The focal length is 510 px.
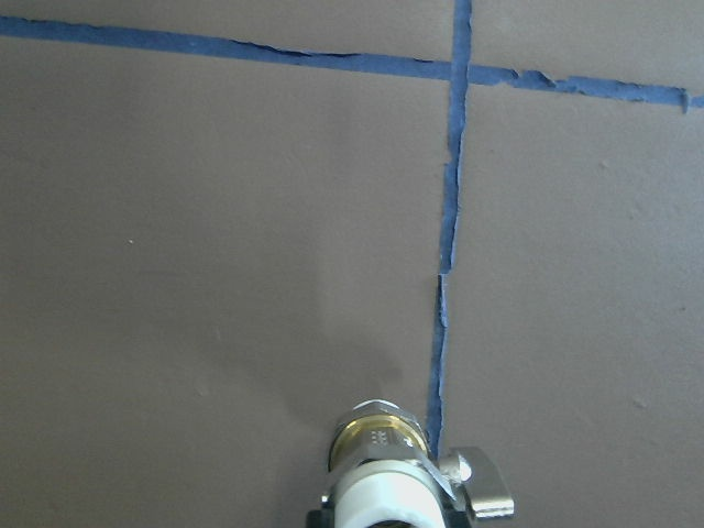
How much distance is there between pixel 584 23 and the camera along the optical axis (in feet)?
0.893

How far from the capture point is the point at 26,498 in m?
0.239

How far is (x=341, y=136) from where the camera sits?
0.259 m

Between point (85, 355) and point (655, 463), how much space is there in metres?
0.293

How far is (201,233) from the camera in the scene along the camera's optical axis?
251mm

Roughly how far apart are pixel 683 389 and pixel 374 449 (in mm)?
193

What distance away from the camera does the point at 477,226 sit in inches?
10.36

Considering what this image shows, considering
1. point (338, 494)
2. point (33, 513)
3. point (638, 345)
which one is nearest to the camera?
point (338, 494)

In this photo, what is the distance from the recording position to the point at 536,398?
262 mm

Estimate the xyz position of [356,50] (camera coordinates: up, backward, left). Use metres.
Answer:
(0.111, -0.261, -0.002)

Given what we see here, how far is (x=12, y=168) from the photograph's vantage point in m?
0.245

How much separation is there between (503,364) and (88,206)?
0.220 metres

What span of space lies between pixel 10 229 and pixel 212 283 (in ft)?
0.324

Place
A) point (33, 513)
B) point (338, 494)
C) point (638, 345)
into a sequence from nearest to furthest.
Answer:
point (338, 494) < point (33, 513) < point (638, 345)

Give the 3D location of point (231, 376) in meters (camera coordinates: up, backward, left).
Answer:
(-0.054, -0.250, 0.059)

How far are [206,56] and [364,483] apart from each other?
21.2 centimetres

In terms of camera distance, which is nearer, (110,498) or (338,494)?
(338,494)

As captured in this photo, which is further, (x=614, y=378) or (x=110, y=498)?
(x=614, y=378)

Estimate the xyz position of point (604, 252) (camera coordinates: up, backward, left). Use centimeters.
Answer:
(0.8, -26.8, -13.2)

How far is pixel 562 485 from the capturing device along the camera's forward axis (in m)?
0.261

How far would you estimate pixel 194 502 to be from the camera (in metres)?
0.246

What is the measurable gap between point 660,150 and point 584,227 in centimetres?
6.0

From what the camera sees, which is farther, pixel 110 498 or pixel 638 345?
pixel 638 345
